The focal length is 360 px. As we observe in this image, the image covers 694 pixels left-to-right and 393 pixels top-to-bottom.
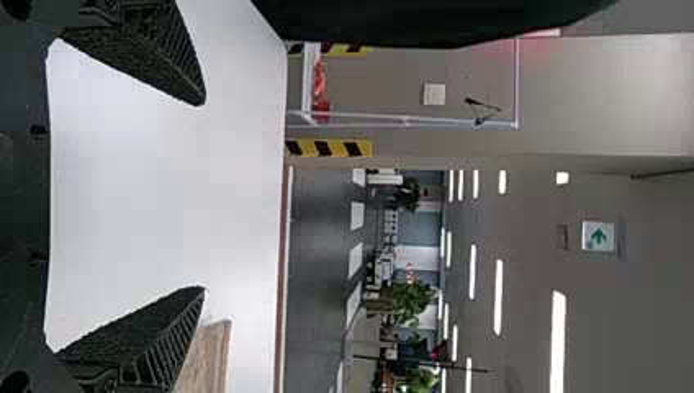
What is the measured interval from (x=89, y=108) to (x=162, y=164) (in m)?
0.086

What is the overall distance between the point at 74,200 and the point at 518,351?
5994mm

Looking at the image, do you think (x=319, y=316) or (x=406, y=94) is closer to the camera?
(x=406, y=94)

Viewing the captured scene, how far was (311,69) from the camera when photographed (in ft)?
6.398

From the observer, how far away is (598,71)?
6.401ft

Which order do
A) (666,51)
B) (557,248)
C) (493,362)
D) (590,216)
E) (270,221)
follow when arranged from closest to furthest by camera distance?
(270,221) < (666,51) < (590,216) < (557,248) < (493,362)

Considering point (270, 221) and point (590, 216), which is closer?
point (270, 221)

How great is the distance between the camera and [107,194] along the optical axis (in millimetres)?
275

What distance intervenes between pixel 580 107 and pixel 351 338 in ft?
19.764

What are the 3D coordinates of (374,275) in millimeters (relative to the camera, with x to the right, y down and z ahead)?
(725, 2191, 9609)

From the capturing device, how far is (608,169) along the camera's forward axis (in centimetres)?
233.5

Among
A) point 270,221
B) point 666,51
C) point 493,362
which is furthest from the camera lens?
point 493,362

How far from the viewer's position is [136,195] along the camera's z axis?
30.5 centimetres

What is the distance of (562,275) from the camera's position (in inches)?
147.98

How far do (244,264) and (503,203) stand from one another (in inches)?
251.34

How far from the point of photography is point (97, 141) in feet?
0.867

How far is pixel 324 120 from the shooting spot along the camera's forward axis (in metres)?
2.060

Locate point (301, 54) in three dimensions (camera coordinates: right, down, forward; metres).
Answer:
(-0.285, -0.883, 2.227)

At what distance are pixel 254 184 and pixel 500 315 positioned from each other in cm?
645.9

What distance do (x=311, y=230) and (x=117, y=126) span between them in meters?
3.832

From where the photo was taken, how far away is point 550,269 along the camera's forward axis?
159.70 inches

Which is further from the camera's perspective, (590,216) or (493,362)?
(493,362)

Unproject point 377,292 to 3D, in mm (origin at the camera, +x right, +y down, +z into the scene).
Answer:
(790, 2559, 9324)
